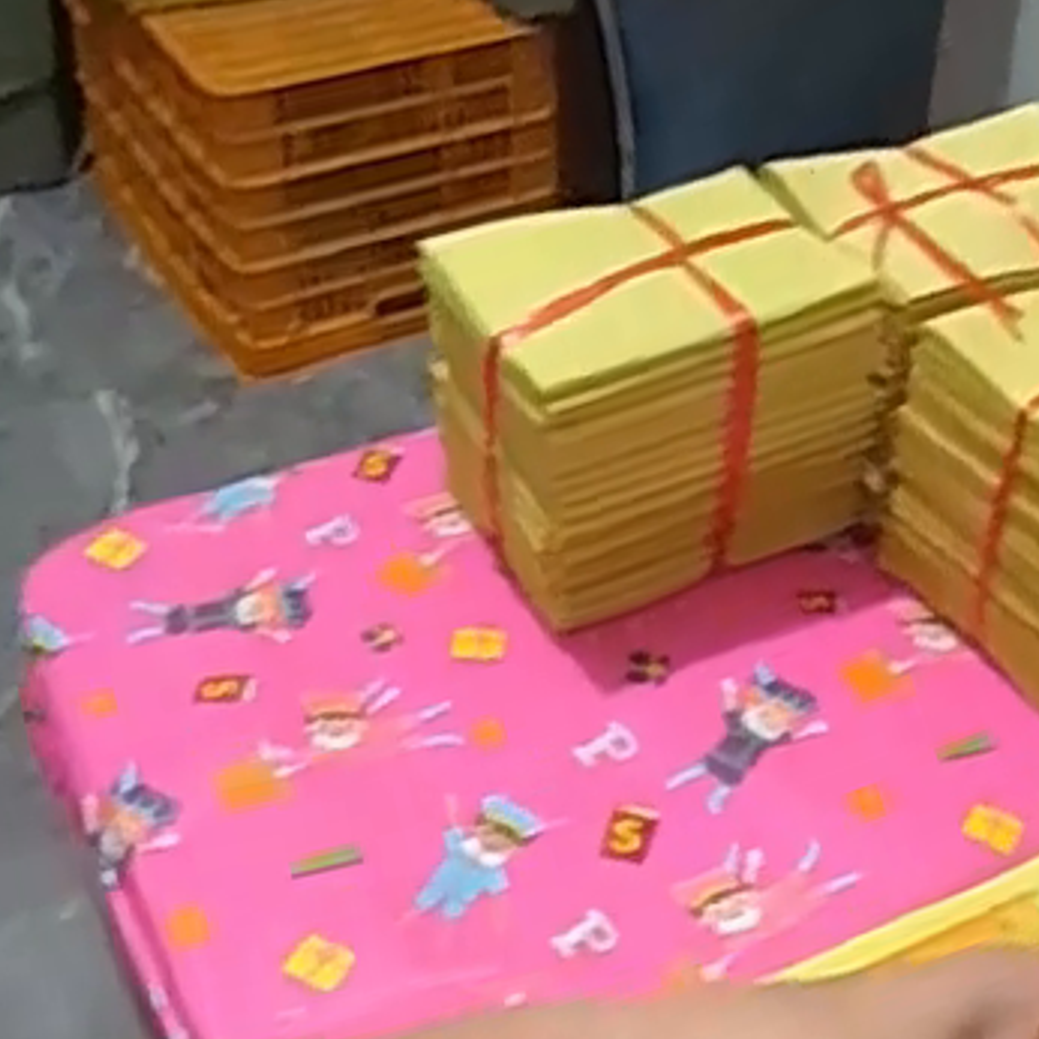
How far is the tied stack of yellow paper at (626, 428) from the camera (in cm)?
75.0
